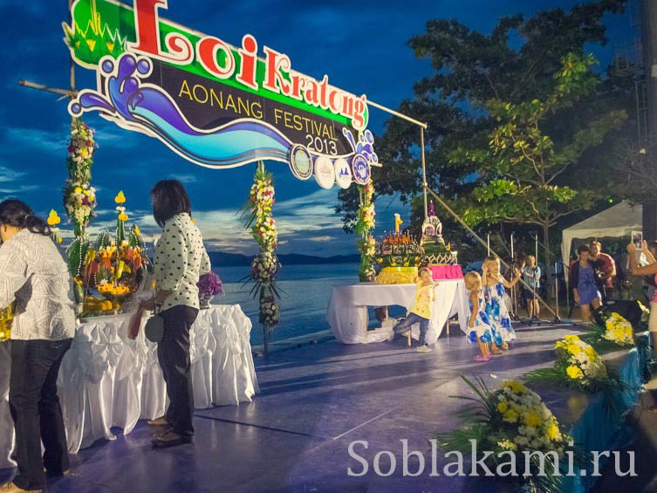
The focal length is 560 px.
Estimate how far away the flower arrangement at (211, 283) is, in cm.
511.3
